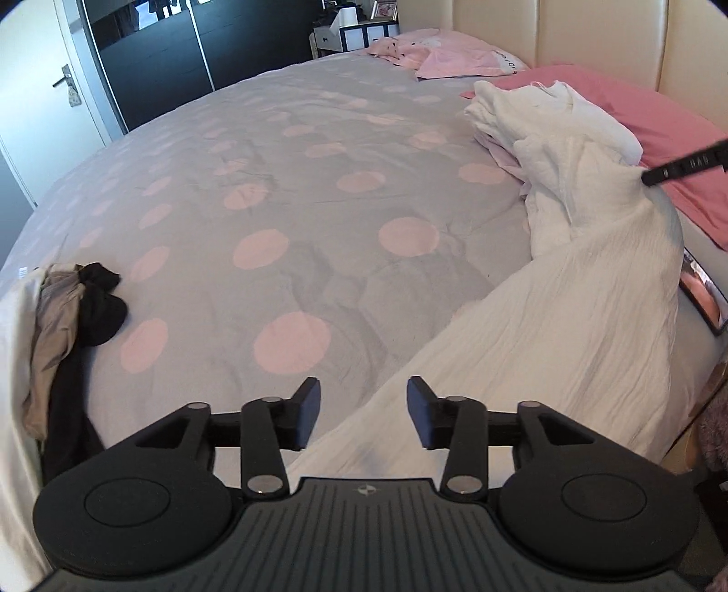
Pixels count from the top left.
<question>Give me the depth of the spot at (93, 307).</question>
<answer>0.308 meters.</answer>
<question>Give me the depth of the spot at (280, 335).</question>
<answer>0.307 meters.</answer>
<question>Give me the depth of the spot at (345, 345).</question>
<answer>0.294 meters.</answer>
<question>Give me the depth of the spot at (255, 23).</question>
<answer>1.605 meters.</answer>
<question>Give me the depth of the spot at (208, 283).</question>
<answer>0.365 meters.</answer>
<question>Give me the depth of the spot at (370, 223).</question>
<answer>0.399 meters.</answer>
